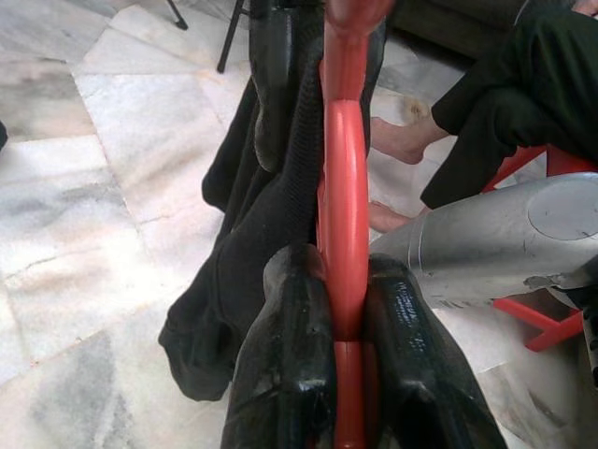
how much deeper in the frame is the pale veined marble floor seen at 113,179 than the spot at pixel 276,167
Give it in m. Roughly is fine. Leave out the unit.
0.79

Measure the pale veined marble floor seen at 113,179 to the spot at pixel 494,384, straight line. Give it in m. Roughly is fine. Leave out the unit.
1.06

I want to know how far the spot at pixel 494,384 is from the camera. Give it in m. Roughly is fine. Leave out the unit.
0.92

the spot at pixel 120,92 or the spot at pixel 108,293 nearer to camera
spot at pixel 108,293

Which one is more distant from the lens: the spot at pixel 568,196 or the spot at pixel 499,295?
spot at pixel 499,295

How far back from the lens is the spot at pixel 489,271 in m? Roughly is fine. Leave out the unit.
0.30

